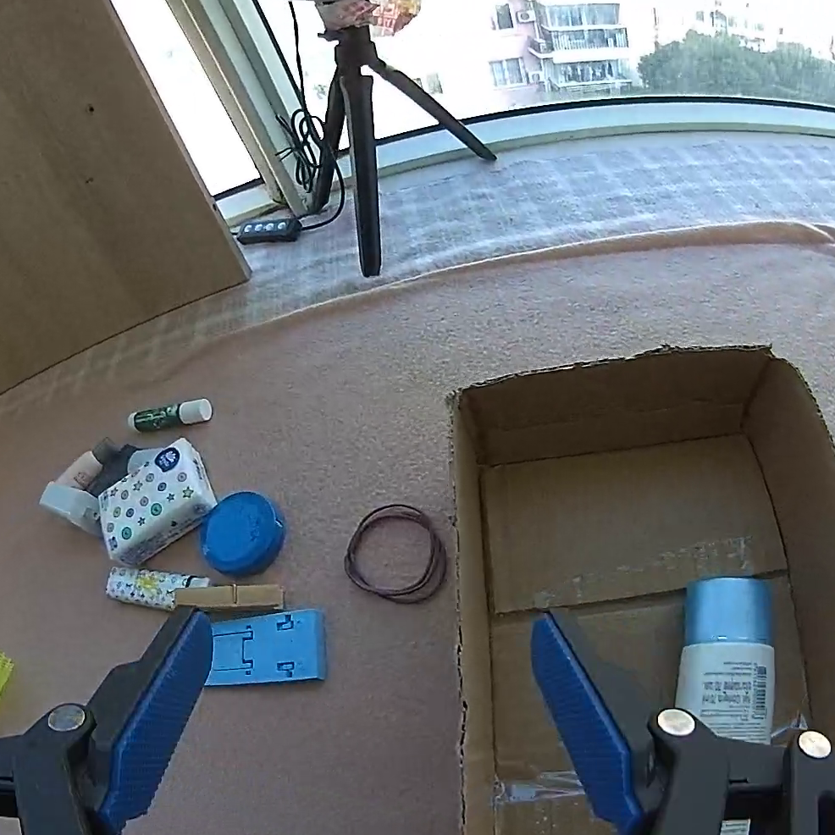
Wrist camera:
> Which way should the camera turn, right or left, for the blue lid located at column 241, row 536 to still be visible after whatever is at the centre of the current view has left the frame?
Left
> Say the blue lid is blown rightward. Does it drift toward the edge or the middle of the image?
The middle
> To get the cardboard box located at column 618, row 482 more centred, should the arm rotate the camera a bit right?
Yes
